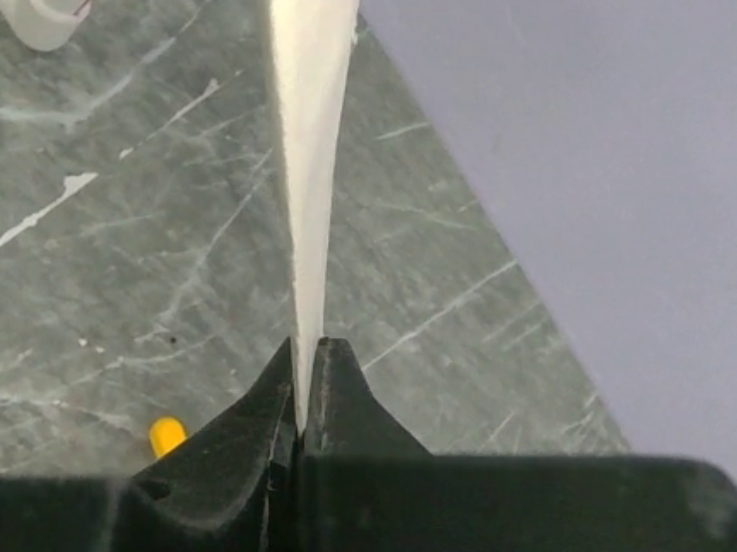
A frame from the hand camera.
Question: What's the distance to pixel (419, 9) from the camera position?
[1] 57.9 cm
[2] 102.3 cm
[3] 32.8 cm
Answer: [1] 57.9 cm

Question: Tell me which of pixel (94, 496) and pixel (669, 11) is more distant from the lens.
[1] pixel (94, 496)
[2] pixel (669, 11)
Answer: [2] pixel (669, 11)

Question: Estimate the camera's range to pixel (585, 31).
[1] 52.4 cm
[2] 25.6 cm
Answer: [1] 52.4 cm

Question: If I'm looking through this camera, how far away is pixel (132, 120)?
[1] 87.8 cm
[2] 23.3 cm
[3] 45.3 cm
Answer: [3] 45.3 cm

